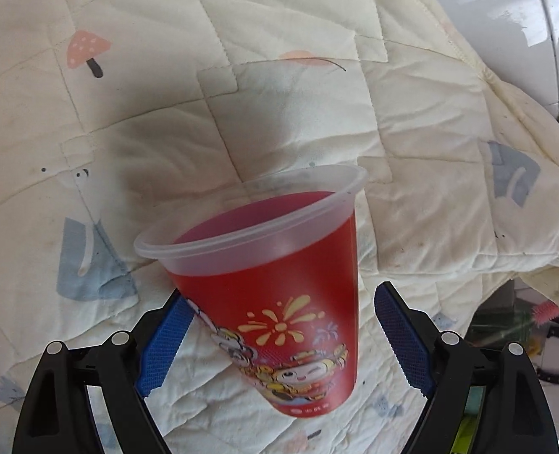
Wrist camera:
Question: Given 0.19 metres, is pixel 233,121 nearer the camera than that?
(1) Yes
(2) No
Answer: (1) Yes

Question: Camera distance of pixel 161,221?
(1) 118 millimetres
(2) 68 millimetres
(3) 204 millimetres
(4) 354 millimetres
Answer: (1) 118 millimetres

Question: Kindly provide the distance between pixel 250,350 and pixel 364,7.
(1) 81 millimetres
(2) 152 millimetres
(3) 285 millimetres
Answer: (2) 152 millimetres

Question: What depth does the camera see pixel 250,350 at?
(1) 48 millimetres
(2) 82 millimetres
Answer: (2) 82 millimetres

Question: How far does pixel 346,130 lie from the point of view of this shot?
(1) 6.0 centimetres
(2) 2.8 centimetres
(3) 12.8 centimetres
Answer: (3) 12.8 centimetres

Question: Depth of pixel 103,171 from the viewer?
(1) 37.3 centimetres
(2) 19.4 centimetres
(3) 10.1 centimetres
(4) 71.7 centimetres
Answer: (3) 10.1 centimetres

